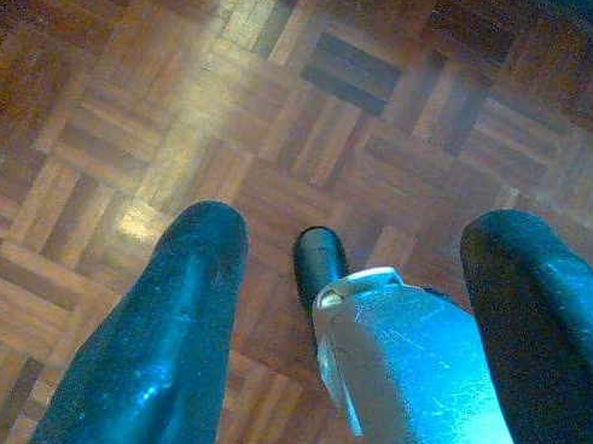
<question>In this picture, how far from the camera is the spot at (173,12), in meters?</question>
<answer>0.661 meters.</answer>
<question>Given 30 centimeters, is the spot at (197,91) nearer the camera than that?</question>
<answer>Nope.</answer>
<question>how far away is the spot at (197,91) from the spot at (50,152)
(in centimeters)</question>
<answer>21.2 centimeters.</answer>
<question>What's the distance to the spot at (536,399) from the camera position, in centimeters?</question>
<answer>7.1 centimeters.</answer>
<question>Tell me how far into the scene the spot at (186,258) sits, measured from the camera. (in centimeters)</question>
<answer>7.5 centimeters.</answer>
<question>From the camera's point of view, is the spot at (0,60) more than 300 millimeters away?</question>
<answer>Yep.</answer>
